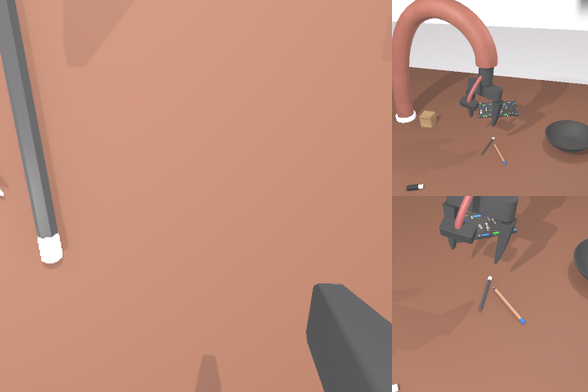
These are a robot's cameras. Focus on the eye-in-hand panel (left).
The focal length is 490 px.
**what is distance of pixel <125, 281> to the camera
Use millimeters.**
222 millimeters.

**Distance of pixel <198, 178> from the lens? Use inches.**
8.3 inches.

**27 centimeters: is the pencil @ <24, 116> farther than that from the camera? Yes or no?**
No.

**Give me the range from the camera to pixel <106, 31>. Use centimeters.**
18.4 centimeters.

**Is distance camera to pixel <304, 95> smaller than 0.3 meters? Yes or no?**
Yes.

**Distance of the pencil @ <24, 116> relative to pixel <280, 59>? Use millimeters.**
105 millimeters.

